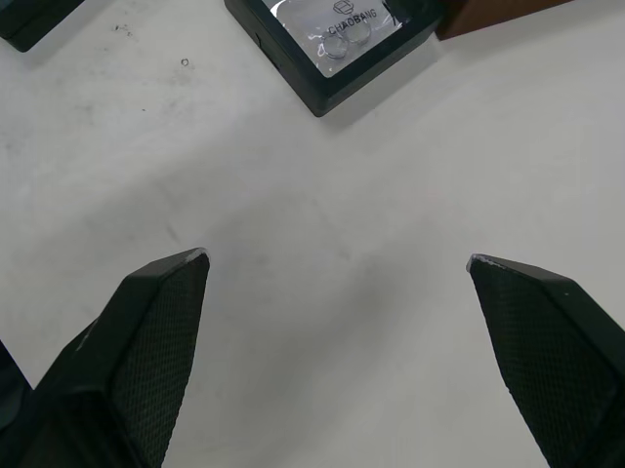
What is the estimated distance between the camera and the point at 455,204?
0.542 feet

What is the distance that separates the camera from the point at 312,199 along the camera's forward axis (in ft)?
0.512

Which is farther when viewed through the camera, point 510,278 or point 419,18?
point 419,18

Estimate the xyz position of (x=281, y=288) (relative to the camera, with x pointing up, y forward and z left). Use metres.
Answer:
(-0.021, 0.148, 0.011)

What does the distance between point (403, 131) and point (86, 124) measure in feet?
0.424

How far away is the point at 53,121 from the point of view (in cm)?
14.4

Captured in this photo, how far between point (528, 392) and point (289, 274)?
0.300 feet

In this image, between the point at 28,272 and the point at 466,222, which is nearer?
the point at 28,272

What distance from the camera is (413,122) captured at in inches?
6.66

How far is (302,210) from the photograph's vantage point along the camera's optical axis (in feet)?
0.506

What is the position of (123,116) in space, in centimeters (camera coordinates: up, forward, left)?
(4.6, 15.0, 7.4)

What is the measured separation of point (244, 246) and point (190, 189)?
3.1cm

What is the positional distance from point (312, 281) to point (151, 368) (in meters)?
0.089

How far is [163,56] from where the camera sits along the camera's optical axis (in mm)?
155

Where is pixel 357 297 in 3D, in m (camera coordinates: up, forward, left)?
(-0.026, 0.153, -0.019)

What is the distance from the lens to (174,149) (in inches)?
5.97

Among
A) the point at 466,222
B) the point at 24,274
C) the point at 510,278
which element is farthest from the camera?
the point at 466,222

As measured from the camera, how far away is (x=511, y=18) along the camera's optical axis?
0.180 m

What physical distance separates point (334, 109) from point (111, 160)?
0.091 metres

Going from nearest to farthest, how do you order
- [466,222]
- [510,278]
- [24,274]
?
[510,278]
[24,274]
[466,222]

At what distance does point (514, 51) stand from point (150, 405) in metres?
0.206

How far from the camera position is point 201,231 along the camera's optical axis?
0.147 meters

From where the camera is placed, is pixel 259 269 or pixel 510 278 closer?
pixel 510 278
